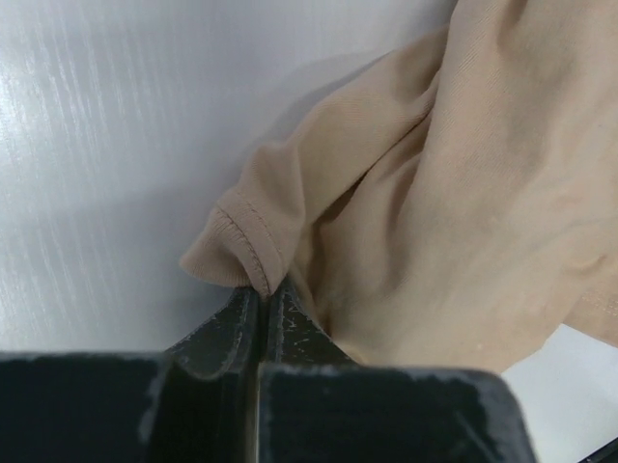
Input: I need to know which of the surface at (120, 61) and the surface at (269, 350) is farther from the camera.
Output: surface at (120, 61)
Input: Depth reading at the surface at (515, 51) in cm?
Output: 12.4
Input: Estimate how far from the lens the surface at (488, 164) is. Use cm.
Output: 12.9
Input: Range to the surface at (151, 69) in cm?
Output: 11.5
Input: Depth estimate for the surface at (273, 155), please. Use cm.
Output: 12.7
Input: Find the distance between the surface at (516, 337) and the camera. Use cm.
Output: 18.5
